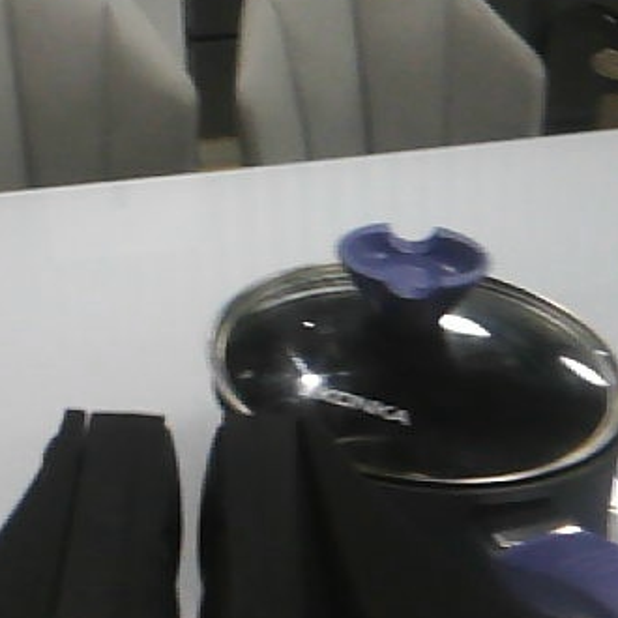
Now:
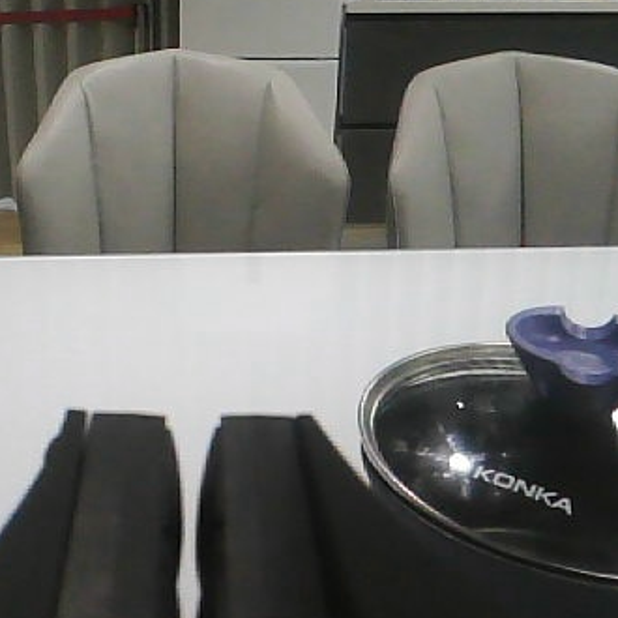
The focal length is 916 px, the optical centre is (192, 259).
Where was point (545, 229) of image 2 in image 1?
[389, 133]
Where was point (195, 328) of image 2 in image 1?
[49, 267]
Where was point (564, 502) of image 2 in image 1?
[401, 414]
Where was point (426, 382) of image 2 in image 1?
[271, 307]
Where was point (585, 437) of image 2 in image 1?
[417, 347]
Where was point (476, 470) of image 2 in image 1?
[319, 392]
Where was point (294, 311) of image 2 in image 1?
[148, 240]
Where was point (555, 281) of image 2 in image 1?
[395, 186]
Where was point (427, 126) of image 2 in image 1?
[268, 37]
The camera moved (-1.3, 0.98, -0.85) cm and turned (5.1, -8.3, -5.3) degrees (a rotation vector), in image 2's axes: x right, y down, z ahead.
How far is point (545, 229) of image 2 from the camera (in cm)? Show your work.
Same point in image 1: (389, 133)
Lens distortion: small
Corrected for the turn = (389, 133) rotated by (-5.1, 8.3, 5.3) degrees = (539, 237)
Parallax in y = 237 − 229 = 8 px, too small to triangulate
Depth by eye ≈ 141.4 cm
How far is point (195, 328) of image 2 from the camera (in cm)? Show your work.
Same point in image 1: (49, 267)
Lens distortion: small
Corrected for the turn = (49, 267) rotated by (-5.1, 8.3, 5.3) degrees = (179, 341)
Parallax in x = 179 − 195 = -16 px
Pixels from centre = 179 − 192 = -13 px
Depth = (focal length × move right − pixels from centre × move ahead) ÷ parallax = (916 × (-1.3) − (-13) × (-0.85)) ÷ (-16) = (-1190.8 − 11.05) ÷ (-16) = -1201.85 ÷ (-16) = 75.1 cm
